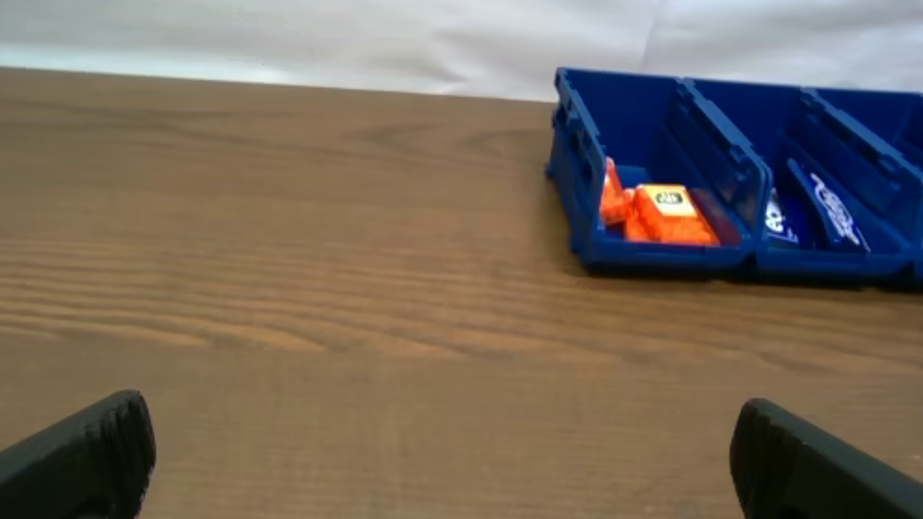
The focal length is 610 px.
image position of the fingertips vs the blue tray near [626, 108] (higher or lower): lower
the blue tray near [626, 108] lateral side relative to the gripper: right
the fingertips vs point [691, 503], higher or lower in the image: higher
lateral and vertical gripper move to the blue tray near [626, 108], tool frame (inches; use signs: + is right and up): [5.0, -2.5]
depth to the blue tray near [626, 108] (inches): 18.4
